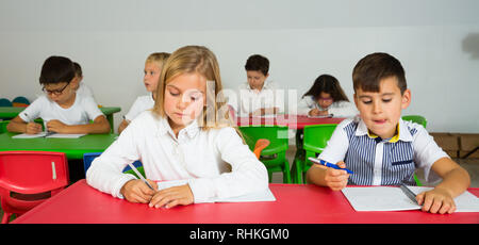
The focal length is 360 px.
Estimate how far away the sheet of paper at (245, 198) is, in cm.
106.7
